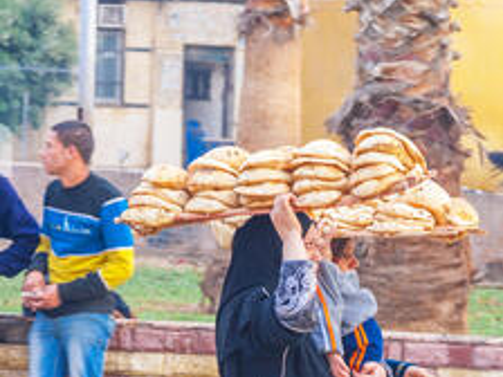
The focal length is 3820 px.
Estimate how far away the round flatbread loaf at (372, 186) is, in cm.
1154.4
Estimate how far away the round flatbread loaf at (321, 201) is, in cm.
1154.4
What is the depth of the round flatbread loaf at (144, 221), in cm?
1195.2
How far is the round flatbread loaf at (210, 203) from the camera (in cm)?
1173.0
